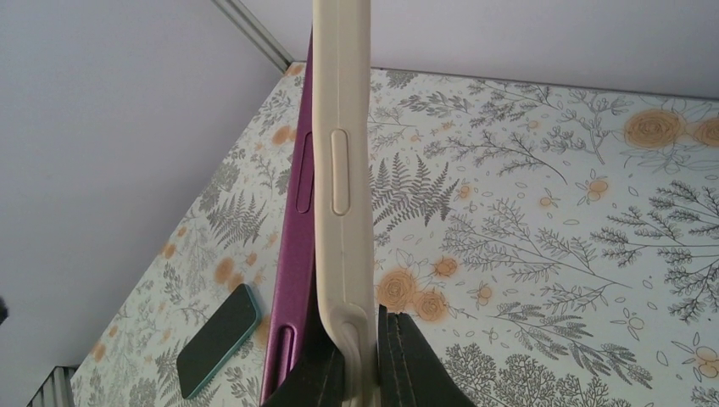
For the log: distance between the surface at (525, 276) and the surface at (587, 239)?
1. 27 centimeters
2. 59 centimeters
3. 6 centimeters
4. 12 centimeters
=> 3
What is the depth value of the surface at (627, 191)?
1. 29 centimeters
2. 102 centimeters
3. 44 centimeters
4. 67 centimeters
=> 1
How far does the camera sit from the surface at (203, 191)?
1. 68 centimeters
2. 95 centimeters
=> 1
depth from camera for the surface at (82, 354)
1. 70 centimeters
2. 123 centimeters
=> 1
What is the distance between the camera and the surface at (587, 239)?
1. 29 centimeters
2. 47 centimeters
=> 1
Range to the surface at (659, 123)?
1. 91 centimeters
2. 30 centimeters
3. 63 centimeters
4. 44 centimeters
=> 2
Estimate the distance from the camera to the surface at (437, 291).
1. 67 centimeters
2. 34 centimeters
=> 2
